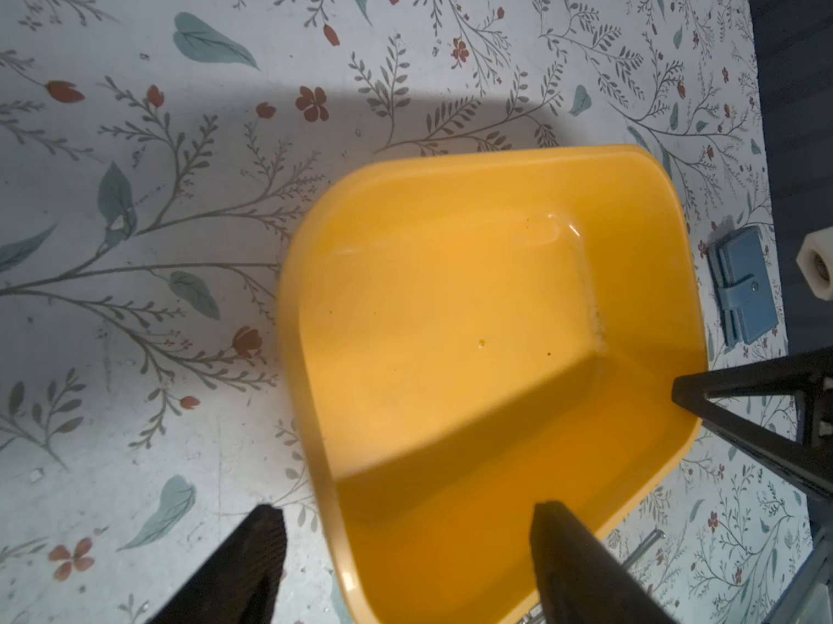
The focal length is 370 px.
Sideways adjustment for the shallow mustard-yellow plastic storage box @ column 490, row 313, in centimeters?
5.1cm to the right.
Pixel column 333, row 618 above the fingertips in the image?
No.
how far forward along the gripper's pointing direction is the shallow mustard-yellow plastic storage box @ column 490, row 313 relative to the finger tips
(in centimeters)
13.2cm.
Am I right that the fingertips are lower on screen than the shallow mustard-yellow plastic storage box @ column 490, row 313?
Yes.
